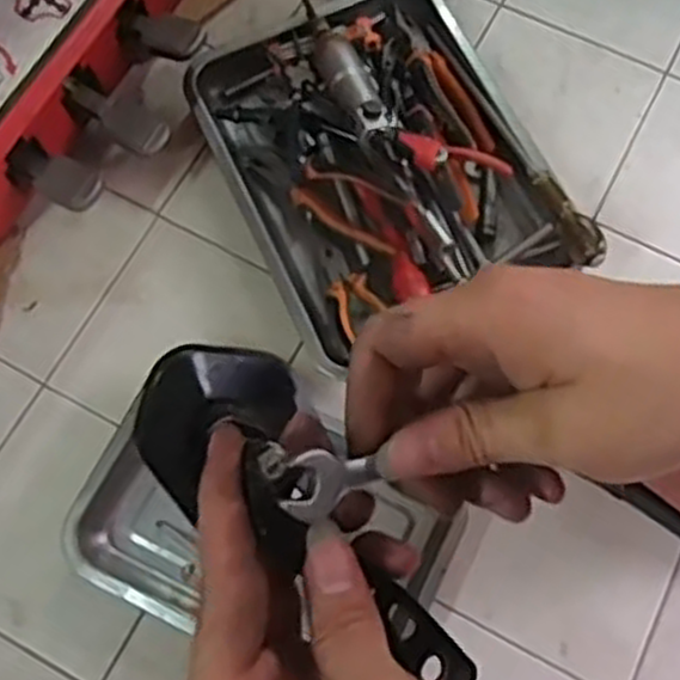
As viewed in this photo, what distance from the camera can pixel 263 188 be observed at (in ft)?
3.105

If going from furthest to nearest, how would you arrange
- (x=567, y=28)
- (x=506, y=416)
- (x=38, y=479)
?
(x=567, y=28) → (x=38, y=479) → (x=506, y=416)

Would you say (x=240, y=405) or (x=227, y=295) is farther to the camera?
(x=227, y=295)

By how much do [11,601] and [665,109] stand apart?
81.3 centimetres

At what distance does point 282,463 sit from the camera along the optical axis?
0.281 metres

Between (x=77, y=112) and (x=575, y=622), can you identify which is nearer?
(x=575, y=622)

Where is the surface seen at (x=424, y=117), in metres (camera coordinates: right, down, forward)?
(0.087, -0.229, 0.923)

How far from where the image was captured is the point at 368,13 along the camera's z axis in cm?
100.1

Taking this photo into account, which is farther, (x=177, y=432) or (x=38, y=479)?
(x=38, y=479)

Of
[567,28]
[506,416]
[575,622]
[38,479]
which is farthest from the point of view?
[567,28]

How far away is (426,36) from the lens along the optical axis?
3.172ft

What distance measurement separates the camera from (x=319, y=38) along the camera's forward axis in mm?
941

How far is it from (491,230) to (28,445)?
1.647ft

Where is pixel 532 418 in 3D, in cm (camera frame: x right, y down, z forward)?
(6.0, 2.4, 28.3)

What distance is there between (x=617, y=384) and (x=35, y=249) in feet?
2.588

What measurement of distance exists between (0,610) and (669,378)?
75.8 centimetres

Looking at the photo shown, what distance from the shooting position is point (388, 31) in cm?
98.7

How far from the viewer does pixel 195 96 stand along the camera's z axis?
937 millimetres

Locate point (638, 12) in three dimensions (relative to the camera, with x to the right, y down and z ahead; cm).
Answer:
(34.0, -37.3, 99.3)

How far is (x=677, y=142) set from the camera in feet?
3.109

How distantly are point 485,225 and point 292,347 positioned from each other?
0.236 metres

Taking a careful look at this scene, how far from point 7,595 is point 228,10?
65.4cm

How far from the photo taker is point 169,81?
989 millimetres
